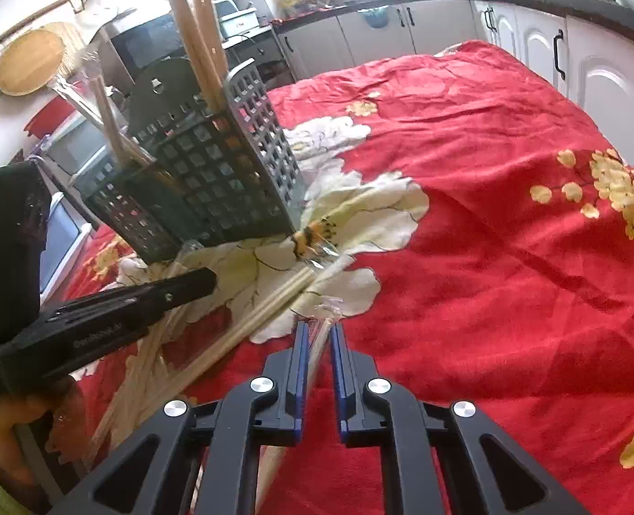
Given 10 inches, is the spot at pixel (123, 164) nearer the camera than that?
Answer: Yep.
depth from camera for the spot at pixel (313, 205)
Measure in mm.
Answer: The depth of the spot at pixel (313, 205) is 211 millimeters.
